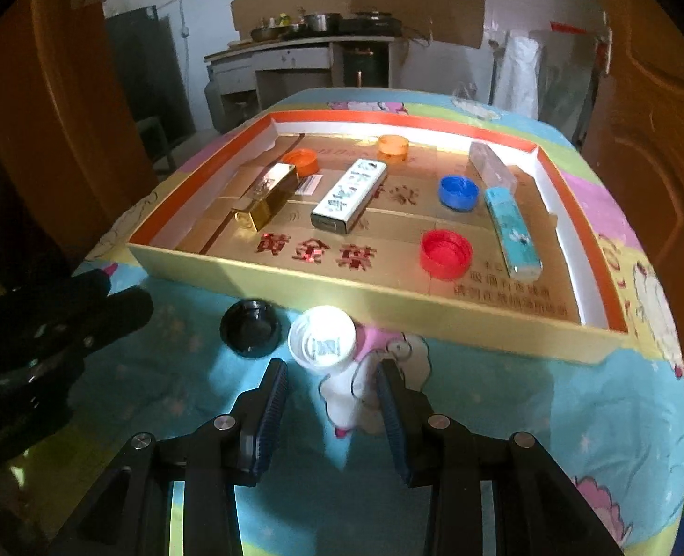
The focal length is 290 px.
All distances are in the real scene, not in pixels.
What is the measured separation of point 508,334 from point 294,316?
10.5 centimetres

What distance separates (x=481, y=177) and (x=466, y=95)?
112.6 centimetres

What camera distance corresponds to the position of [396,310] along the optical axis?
122 millimetres

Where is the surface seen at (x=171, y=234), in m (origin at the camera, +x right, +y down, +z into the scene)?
(-0.126, -0.034, 0.187)

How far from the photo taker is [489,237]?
17.6 cm

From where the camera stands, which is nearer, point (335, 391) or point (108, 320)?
point (108, 320)

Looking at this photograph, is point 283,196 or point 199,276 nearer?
point 199,276

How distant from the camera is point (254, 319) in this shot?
0.460ft

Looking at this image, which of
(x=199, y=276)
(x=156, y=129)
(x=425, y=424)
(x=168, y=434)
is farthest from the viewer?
(x=156, y=129)

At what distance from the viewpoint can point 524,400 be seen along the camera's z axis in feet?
0.355

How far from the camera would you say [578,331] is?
9.6cm

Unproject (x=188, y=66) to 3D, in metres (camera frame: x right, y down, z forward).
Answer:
(-1.369, -1.961, 1.829)

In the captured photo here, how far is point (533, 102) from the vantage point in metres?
0.902

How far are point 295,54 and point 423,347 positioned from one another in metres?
1.727

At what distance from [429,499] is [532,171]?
0.292 metres

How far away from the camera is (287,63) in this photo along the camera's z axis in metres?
1.306

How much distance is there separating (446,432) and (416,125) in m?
0.280

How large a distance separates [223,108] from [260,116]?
172.7cm

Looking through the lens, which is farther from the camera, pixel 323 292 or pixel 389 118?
pixel 389 118

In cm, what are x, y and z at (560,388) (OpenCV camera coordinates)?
(11.3, 5.5, 10.8)

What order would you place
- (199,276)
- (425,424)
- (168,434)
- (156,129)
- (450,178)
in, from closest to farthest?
(425,424)
(168,434)
(199,276)
(450,178)
(156,129)

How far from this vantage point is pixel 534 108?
0.923 meters

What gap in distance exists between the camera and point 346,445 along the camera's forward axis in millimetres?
104
